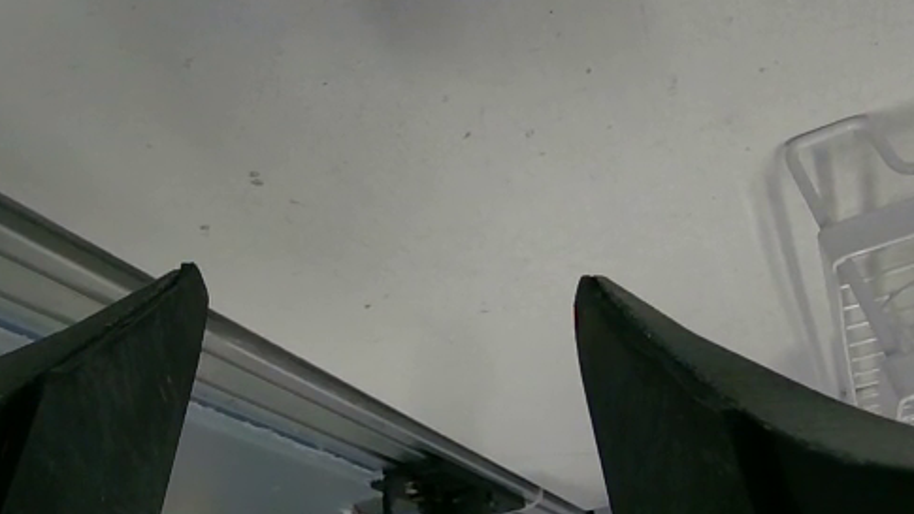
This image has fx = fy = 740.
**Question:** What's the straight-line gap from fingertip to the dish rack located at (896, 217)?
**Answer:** ~21.5 cm

